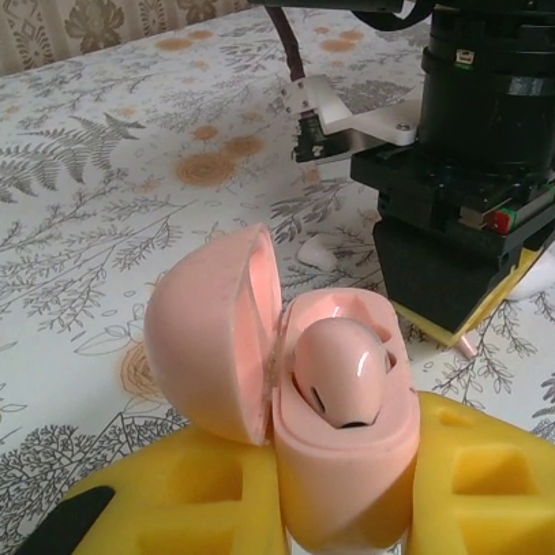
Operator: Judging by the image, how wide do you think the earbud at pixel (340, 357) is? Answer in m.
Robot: To grasp the earbud at pixel (340, 357), the gripper must open about 0.013 m.
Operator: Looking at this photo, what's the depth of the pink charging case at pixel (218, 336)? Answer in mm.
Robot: Looking through the camera, the pink charging case at pixel (218, 336) is about 63 mm away.
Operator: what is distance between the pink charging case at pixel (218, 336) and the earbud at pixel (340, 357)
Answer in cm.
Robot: The segment joining the pink charging case at pixel (218, 336) and the earbud at pixel (340, 357) has a length of 1.6 cm.
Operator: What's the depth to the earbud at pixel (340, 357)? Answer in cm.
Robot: From the viewpoint of this photo, the earbud at pixel (340, 357) is 6.9 cm away.
